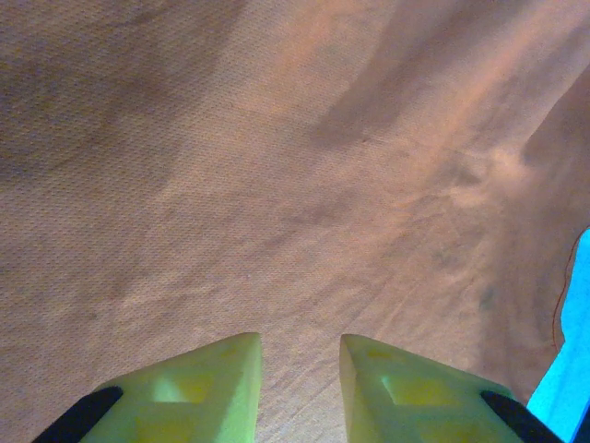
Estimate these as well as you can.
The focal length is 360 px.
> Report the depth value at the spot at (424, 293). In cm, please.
Approx. 23.4 centimeters
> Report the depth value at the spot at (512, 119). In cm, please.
Approx. 23.2 centimeters
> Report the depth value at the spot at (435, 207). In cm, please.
Approx. 21.5 centimeters
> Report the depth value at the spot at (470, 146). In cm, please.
Approx. 21.7 centimeters
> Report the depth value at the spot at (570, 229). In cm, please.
Approx. 33.2 centimeters
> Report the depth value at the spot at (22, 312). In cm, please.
Approx. 11.6 centimeters
